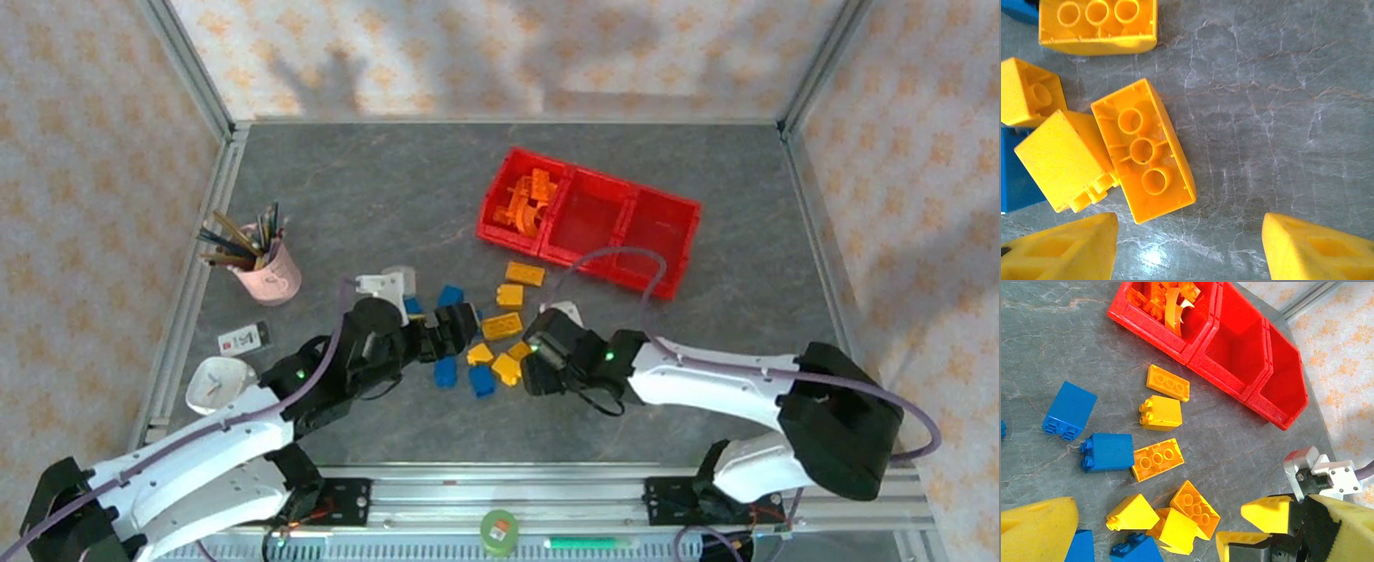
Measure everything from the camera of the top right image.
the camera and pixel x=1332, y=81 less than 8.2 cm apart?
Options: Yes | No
No
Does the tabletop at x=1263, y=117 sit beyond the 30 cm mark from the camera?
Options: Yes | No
No
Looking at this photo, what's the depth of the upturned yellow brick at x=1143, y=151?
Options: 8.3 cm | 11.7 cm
11.7 cm
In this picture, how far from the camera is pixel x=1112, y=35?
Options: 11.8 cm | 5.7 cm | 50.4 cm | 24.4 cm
11.8 cm
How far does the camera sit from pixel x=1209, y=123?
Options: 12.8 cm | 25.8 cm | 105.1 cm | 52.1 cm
12.8 cm
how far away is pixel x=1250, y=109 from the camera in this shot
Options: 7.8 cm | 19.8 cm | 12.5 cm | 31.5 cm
12.5 cm
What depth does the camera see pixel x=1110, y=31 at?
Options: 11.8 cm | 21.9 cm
11.8 cm
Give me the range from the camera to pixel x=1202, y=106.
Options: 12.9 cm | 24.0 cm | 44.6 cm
12.9 cm
